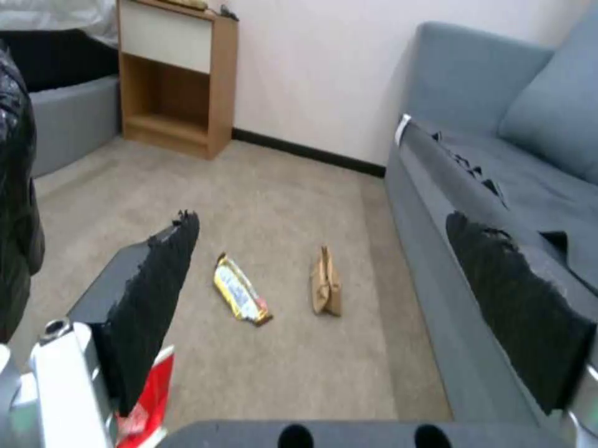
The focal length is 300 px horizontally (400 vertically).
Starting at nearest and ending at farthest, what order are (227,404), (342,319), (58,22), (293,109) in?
(227,404) < (342,319) < (58,22) < (293,109)

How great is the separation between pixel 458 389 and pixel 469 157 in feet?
1.388

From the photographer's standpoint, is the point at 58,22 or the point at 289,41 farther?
the point at 289,41

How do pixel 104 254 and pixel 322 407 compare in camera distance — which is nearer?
pixel 322 407

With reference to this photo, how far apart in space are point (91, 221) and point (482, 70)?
1492mm

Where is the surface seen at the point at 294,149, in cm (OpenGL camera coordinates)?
(-3.0, 30.4, -161.4)

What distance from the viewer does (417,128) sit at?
1043mm

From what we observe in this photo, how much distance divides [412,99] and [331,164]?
466 millimetres

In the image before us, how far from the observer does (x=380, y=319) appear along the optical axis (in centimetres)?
76.9

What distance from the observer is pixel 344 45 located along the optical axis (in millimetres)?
1433

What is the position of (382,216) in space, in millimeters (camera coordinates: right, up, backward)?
(336, 27, -1237)

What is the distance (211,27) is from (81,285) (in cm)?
85.6

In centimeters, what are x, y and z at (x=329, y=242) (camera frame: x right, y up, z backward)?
(9.8, -4.2, -101.1)

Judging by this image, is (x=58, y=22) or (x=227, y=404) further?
(x=58, y=22)

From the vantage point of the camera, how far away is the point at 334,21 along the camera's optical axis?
4.610 feet

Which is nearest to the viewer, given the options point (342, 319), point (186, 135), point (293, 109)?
point (342, 319)

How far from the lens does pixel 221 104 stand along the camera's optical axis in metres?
1.388

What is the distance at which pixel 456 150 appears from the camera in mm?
790

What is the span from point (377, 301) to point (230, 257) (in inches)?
16.29

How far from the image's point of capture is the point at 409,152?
1.060m

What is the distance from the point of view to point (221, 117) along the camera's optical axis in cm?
141.1

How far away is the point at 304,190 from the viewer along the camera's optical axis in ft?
4.231

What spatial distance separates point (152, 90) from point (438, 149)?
4.293ft
